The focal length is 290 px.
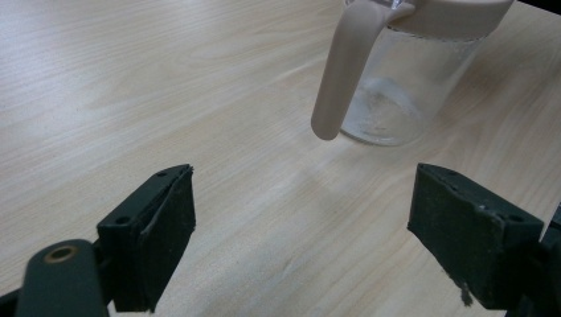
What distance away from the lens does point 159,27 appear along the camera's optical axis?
26.8cm

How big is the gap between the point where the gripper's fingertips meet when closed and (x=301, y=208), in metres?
0.046

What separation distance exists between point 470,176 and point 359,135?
74 millimetres

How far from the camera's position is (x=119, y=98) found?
0.198 metres

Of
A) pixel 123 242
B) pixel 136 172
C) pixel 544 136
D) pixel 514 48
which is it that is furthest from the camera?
pixel 514 48

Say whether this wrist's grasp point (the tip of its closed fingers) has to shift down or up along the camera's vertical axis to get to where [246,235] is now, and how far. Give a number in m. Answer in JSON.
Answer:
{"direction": "down", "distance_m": 0.031}

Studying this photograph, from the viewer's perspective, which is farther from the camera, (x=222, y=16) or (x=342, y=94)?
(x=222, y=16)

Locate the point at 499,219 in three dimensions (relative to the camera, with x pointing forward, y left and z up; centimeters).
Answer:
(6.1, -4.7, -1.3)

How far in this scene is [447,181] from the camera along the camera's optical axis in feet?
0.258

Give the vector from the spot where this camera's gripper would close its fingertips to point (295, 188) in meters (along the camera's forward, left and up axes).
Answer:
(0.049, 0.001, -0.009)

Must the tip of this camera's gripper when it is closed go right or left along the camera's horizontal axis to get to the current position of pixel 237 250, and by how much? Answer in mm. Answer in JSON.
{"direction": "left", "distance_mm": 30}

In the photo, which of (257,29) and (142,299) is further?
(257,29)

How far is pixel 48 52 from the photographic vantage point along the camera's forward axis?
8.90 inches

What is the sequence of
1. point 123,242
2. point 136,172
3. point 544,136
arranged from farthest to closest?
point 544,136, point 136,172, point 123,242

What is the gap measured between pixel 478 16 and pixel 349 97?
63 mm

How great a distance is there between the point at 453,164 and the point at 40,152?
0.251 m

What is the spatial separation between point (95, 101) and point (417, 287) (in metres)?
0.223

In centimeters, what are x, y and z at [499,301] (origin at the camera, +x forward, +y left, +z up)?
(6.4, -4.9, -3.2)

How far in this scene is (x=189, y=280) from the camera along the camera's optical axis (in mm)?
126

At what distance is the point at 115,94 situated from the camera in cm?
20.1

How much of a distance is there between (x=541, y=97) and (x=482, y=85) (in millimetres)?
50

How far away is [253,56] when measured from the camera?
0.818 feet

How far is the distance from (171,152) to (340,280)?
0.386 feet

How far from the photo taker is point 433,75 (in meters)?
0.152

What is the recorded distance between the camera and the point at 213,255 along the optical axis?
5.27 inches

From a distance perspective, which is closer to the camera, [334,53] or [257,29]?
[334,53]

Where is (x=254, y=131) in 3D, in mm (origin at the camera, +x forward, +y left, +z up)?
(190, 17, 18)
